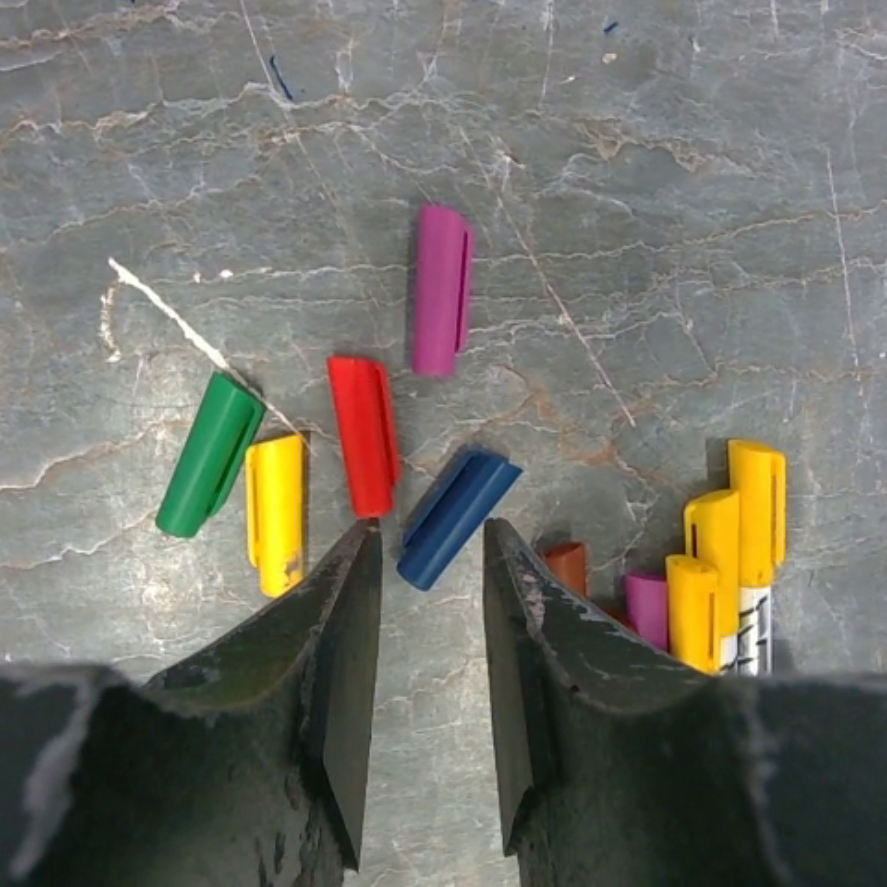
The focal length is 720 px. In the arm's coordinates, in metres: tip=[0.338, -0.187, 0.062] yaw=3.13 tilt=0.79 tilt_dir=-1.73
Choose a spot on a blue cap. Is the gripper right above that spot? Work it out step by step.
Blue cap: pixel (481, 475)
Where the gripper would land: (406, 496)
Error right in the picture ≈ 0.019 m
Error up in the picture ≈ 0.006 m
Picture right, in the arm's axes = (cos(yaw), sin(yaw)) = (cos(3.13), sin(3.13)) = (-1.000, 0.012)
Picture up, in the arm's axes = (-sin(yaw), cos(yaw)) = (-0.012, -1.000)
Move = error right × picture right + error up × picture up = 0.019 × (-1.000, 0.012) + 0.006 × (-0.012, -1.000) = (-0.019, -0.006) m
New position = tip + move = (0.338, -0.187) + (-0.019, -0.006) = (0.319, -0.193) m
Distance to move = √((-0.019)² + (-0.006)²) = 0.01992 m
Lined up (within 0.02 m)? 0.01992 < 0.02, so yes
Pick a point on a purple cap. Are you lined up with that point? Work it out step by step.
Purple cap: pixel (444, 235)
Where the gripper would land: (406, 496)
Error right in the picture ≈ 0.009 m
Error up in the picture ≈ 0.067 m
Picture right, in the arm's axes = (cos(yaw), sin(yaw)) = (cos(3.13), sin(3.13)) = (-1.000, 0.012)
Picture up, in the arm's axes = (-sin(yaw), cos(yaw)) = (-0.012, -1.000)
Move = error right × picture right + error up × picture up = 0.009 × (-1.000, 0.012) + 0.067 × (-0.012, -1.000) = (-0.010, -0.067) m
New position = tip + move = (0.338, -0.187) + (-0.010, -0.067) = (0.328, -0.254) m
Distance to move = √((-0.010)² + (-0.067)²) = 0.068 m
Lined up (within 0.02 m)? 0.068 ≥ 0.02, so no
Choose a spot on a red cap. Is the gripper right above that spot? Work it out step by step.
Red cap: pixel (359, 379)
Where the gripper would land: (406, 496)
Error right in the picture ≈ -0.012 m
Error up in the picture ≈ 0.032 m
Picture right, in the arm's axes = (cos(yaw), sin(yaw)) = (cos(3.13), sin(3.13)) = (-1.000, 0.012)
Picture up, in the arm's axes = (-sin(yaw), cos(yaw)) = (-0.012, -1.000)
Move = error right × picture right + error up × picture up = -0.012 × (-1.000, 0.012) + 0.032 × (-0.012, -1.000) = (0.012, -0.032) m
New position = tip + move = (0.338, -0.187) + (0.012, -0.032) = (0.350, -0.219) m
Distance to move = √(0.012² + (-0.032)²) = 0.034 m
Lined up (within 0.02 m)? 0.034 ≥ 0.02, so no
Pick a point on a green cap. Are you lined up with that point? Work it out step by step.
Green cap: pixel (228, 420)
Where the gripper would land: (406, 496)
Error right in the picture ≈ -0.044 m
Error up in the picture ≈ 0.021 m
Picture right, in the arm's axes = (cos(yaw), sin(yaw)) = (cos(3.13), sin(3.13)) = (-1.000, 0.012)
Picture up, in the arm's axes = (-sin(yaw), cos(yaw)) = (-0.012, -1.000)
Move = error right × picture right + error up × picture up = -0.044 × (-1.000, 0.012) + 0.021 × (-0.012, -1.000) = (0.044, -0.022) m
New position = tip + move = (0.338, -0.187) + (0.044, -0.022) = (0.382, -0.209) m
Distance to move = √(0.044² + (-0.022)²) = 0.049 m
Lined up (within 0.02 m)? 0.049 ≥ 0.02, so no
